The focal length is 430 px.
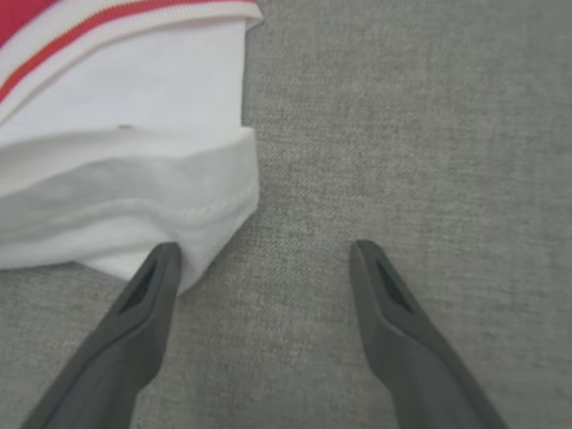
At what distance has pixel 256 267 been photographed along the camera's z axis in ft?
0.38

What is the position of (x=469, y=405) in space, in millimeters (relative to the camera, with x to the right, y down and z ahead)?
(27, 28, 65)

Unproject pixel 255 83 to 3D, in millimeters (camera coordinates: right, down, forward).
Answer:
(-10, -41, 133)

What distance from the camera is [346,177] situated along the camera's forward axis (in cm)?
12.3

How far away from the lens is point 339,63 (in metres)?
0.13

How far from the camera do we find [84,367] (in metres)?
0.07

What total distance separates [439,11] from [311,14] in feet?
0.13

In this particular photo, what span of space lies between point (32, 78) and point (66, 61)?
0.01 metres

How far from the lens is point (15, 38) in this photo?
143 millimetres

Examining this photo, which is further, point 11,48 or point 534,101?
point 11,48

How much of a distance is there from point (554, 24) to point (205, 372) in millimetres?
134

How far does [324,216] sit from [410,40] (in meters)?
0.06

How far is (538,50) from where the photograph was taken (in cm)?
12.3

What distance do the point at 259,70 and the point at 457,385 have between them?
4.08 inches

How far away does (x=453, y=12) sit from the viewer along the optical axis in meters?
0.13

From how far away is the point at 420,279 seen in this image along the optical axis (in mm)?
111

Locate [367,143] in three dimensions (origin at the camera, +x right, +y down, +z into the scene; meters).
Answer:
(0.023, -0.021, 0.125)

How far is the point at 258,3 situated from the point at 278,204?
6.9 centimetres

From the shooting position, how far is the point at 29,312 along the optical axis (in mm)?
122
